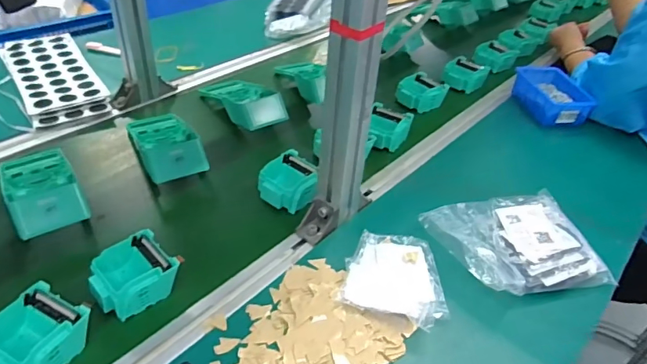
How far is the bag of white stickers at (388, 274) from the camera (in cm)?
54.4
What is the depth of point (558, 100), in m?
0.880
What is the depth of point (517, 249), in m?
0.565
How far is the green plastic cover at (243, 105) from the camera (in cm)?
82.3
